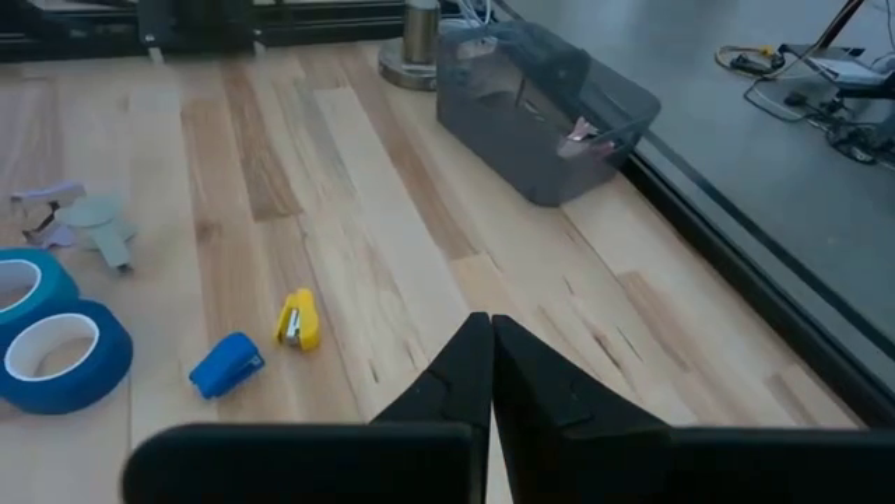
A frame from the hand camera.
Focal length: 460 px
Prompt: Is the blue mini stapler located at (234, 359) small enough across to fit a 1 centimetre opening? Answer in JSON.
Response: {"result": false}

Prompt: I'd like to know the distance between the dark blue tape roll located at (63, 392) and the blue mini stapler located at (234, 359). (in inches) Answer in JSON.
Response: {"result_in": 3.4}

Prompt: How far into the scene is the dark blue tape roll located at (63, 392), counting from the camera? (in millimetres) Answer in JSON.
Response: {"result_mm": 244}

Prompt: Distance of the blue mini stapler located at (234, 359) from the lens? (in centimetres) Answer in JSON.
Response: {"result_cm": 26.7}

